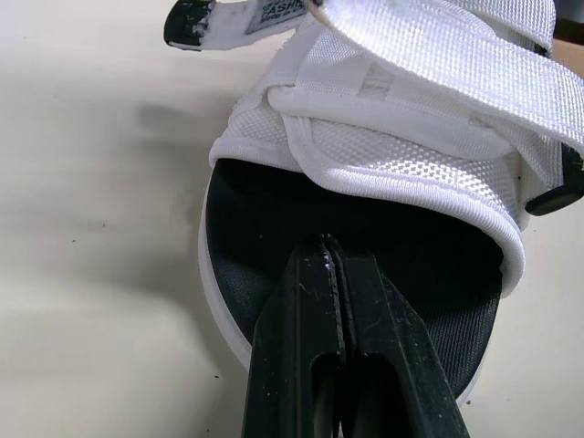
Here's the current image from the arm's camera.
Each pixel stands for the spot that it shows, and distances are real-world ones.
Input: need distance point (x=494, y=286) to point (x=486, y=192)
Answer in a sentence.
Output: A string stretched from point (x=494, y=286) to point (x=486, y=192) would measure 1.1 inches.
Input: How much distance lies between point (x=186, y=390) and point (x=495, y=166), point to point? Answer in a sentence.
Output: A straight line from point (x=186, y=390) to point (x=495, y=166) would be 3.8 inches long.
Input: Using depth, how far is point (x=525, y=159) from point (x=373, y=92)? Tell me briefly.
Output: Straight-line distance, point (x=525, y=159) to point (x=373, y=92): 1.7 inches.
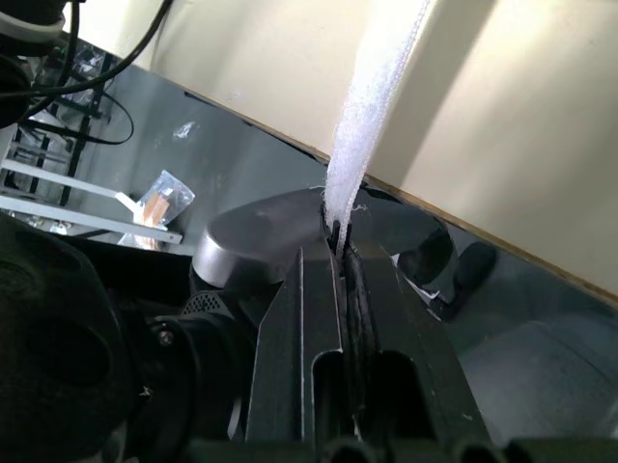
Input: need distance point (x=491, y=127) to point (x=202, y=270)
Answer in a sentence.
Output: A string stretched from point (x=491, y=127) to point (x=202, y=270) would measure 10.2 inches.
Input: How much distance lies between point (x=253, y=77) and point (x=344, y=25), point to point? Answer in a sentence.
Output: A straight line from point (x=253, y=77) to point (x=344, y=25) would be 2.3 inches long.
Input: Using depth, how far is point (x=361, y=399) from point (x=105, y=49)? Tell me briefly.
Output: Straight-line distance, point (x=361, y=399) to point (x=105, y=49): 16.9 inches.
